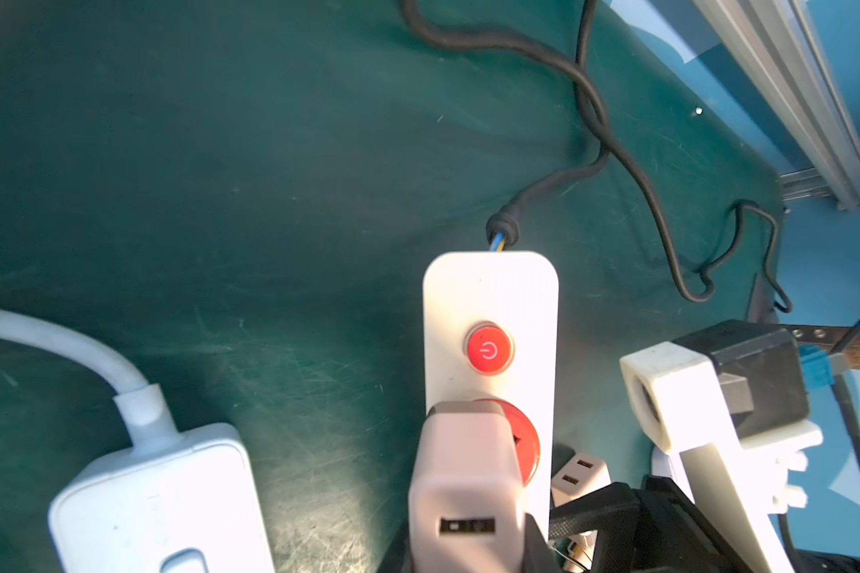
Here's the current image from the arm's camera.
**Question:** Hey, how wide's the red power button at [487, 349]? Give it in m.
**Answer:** 0.015m

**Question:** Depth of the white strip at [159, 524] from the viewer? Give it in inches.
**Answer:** 3.9in

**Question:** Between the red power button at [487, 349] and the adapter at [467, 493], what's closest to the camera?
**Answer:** the adapter

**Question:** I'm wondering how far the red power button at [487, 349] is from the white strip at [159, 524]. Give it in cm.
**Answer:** 10.7cm

